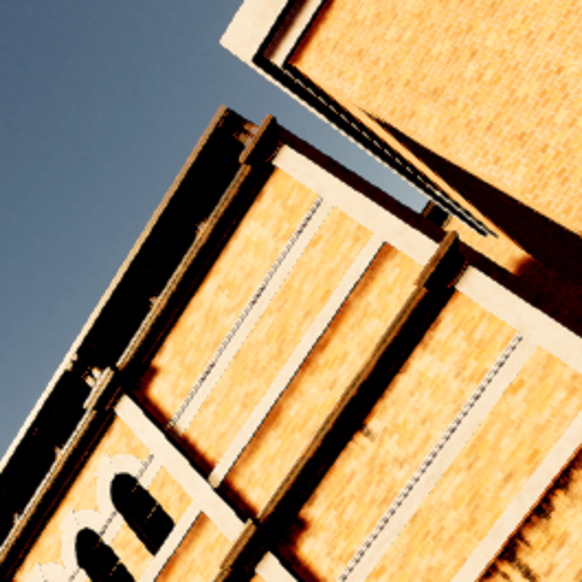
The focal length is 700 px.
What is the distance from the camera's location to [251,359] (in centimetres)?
898

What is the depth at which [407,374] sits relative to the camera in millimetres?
8090

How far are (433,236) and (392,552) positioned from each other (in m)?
3.52

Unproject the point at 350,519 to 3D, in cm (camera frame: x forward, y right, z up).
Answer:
(824, 63, -251)

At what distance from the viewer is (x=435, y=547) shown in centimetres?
781

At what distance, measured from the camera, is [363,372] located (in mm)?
8108

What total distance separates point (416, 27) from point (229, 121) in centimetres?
266

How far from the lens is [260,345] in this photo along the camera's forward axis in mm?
8940

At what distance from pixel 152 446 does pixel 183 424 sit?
1.64 feet

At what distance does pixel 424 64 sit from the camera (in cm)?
835

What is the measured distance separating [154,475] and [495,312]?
4.87 meters

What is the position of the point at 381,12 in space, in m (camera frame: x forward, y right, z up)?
(8.66, 1.12, 3.53)

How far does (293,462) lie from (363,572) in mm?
1377

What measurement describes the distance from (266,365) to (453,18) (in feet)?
15.6

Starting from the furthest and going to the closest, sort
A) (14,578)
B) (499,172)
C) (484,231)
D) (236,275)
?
(484,231) → (14,578) → (236,275) → (499,172)

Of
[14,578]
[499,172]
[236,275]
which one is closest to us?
[499,172]

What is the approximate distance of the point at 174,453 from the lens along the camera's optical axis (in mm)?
9167

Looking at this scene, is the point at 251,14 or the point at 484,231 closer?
the point at 251,14

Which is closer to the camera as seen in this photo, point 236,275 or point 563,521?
point 563,521

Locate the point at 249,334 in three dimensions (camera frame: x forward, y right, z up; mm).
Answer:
(9025, -559, -524)

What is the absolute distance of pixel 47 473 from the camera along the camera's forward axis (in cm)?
1027

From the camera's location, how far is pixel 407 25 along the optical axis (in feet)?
27.8

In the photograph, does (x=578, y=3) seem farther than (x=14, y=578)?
No
